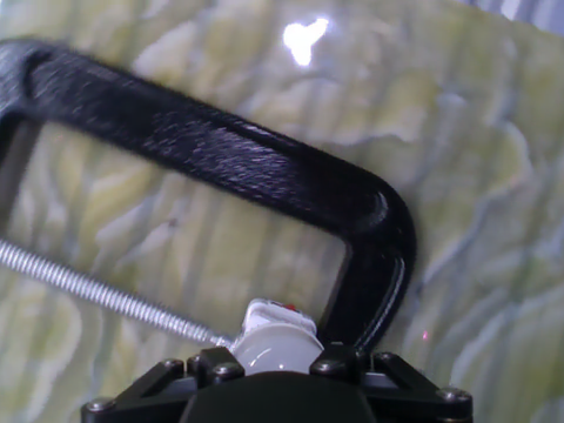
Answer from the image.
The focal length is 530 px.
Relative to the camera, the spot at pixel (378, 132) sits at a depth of 32.9 centimetres.
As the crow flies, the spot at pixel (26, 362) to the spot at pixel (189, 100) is 18.5 centimetres.
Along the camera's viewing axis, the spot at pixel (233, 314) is 32.6 centimetres out.
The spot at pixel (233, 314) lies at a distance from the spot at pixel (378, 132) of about 14.4 centimetres.
